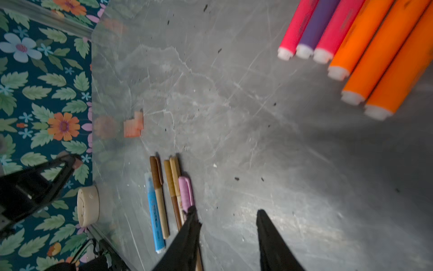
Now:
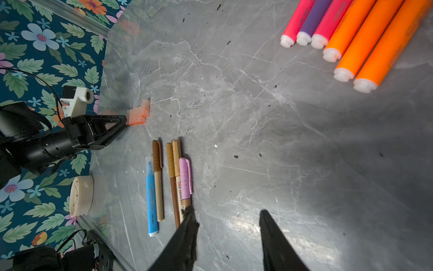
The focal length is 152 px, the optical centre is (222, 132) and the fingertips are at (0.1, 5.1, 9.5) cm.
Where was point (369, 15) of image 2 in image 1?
[382, 28]
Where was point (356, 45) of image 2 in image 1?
[366, 64]
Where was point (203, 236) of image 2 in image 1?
[209, 256]
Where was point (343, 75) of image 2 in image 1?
[352, 97]
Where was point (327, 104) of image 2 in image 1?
[333, 128]
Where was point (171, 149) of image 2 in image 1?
[169, 167]
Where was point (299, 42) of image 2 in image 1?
[299, 55]
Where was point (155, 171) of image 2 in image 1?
[156, 188]
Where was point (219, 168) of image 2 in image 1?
[220, 189]
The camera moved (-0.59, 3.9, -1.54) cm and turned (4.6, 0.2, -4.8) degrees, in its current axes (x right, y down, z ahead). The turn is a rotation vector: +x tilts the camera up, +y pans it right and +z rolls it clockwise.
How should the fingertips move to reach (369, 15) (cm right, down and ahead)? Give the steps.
Same point in image 1: (382, 28)
Lens distortion: small
With the camera's turn undone = (382, 28) rotated by (-4.6, -0.2, 4.8) degrees = (381, 58)
Disparity in y = 58 - 15 = 43 px
Pixels from centre = 58 - 132 = -74 px
Depth = (focal length * move down - pixels from centre * move ahead) / disparity = (152 * 3.9 - (-74) * (-1.54)) / 43 = (592.8 - 113.96) / 43 = 478.84 / 43 = 11.1 cm
Right of the camera: about 10.8 cm
Down from the camera: about -8.0 cm
From the fingertips = (right, down, depth) - fingertips = (10.8, -8.0, 11.1) - (0.1, 5.1, 9.5) = (10.7, -13.1, 1.6) cm
Would closing now pinch that exact spot? no
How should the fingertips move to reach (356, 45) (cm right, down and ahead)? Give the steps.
Same point in image 1: (366, 64)
Lens distortion: small
With the camera's turn undone = (366, 64) rotated by (-4.6, -0.2, 4.8) degrees = (365, 90)
Disparity in y = 90 - 45 = 45 px
Pixels from centre = 90 - 132 = -42 px
Depth = (focal length * move down - pixels from centre * move ahead) / disparity = (152 * 3.9 - (-42) * (-1.54)) / 45 = (592.8 - 64.68) / 45 = 528.12 / 45 = 11.7 cm
Right of the camera: about 10.3 cm
Down from the camera: about -6.2 cm
From the fingertips = (right, down, depth) - fingertips = (10.3, -6.2, 11.7) - (0.1, 5.1, 9.5) = (10.2, -11.3, 2.2) cm
Would closing now pinch that exact spot? no
